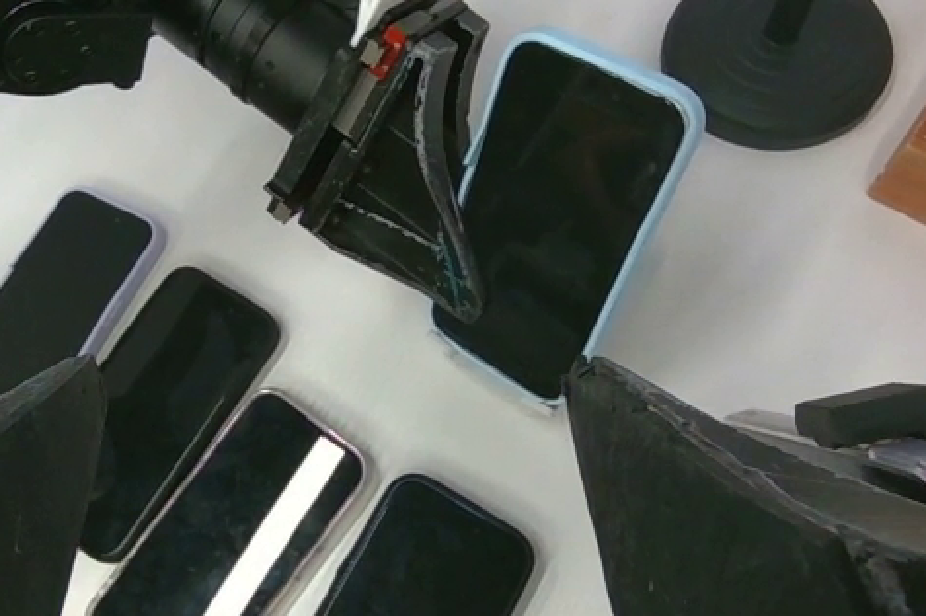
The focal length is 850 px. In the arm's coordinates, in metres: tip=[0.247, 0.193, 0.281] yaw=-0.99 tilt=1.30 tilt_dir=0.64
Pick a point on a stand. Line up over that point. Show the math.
Stand: pixel (780, 38)
Going straight down, the gripper lands at: (455, 540)
Offset right in the image: about 0.180 m
Offset up in the image: about 0.240 m
Image right, in the arm's axes = (cos(yaw), sin(yaw)) = (cos(-0.99), sin(-0.99)) = (0.549, -0.836)
Image up, in the arm's axes = (-sin(yaw), cos(yaw)) = (0.836, 0.549)
Move = offset right * image right + offset up * image up = 0.180 * (0.549, -0.836) + 0.240 * (0.836, 0.549) = (0.299, -0.019) m
New position = tip + move = (0.247, 0.193) + (0.299, -0.019) = (0.546, 0.174) m
Distance to move = sqrt(0.299^2 + (-0.019)^2) = 0.300 m
Already lined up (within 0.02 m)? 0.300 >= 0.02, so no
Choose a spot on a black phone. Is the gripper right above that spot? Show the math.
Black phone: pixel (75, 281)
Going straight down, the gripper lands at: (455, 540)
Offset right in the image: about -0.205 m
Offset up in the image: about 0.143 m
Image right, in the arm's axes = (cos(yaw), sin(yaw)) = (cos(-0.99), sin(-0.99)) = (0.549, -0.836)
Image up, in the arm's axes = (-sin(yaw), cos(yaw)) = (0.836, 0.549)
Move = offset right * image right + offset up * image up = -0.205 * (0.549, -0.836) + 0.143 * (0.836, 0.549) = (0.007, 0.250) m
New position = tip + move = (0.247, 0.193) + (0.007, 0.250) = (0.254, 0.443) m
Distance to move = sqrt(0.007^2 + 0.250^2) = 0.250 m
Lined up (within 0.02 m)? 0.250 >= 0.02, so no
